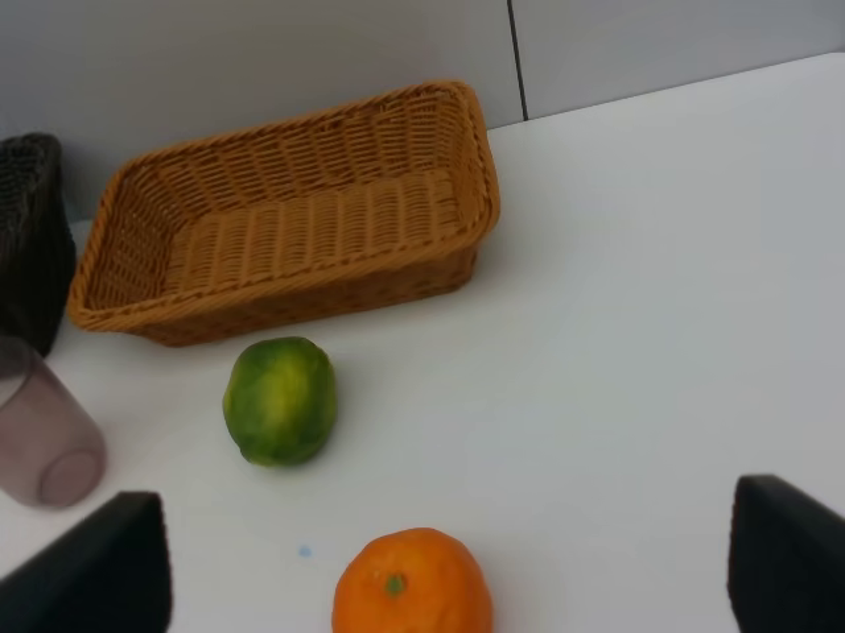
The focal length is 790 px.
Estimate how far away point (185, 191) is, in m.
0.58
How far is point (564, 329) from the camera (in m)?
0.46
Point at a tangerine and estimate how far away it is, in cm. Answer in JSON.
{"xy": [408, 586], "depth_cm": 31.0}
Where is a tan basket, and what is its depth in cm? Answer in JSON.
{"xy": [289, 223], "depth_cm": 57.2}
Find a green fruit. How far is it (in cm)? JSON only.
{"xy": [279, 401], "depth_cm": 40.3}
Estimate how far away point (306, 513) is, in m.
0.41
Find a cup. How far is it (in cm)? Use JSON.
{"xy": [46, 443], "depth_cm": 41.0}
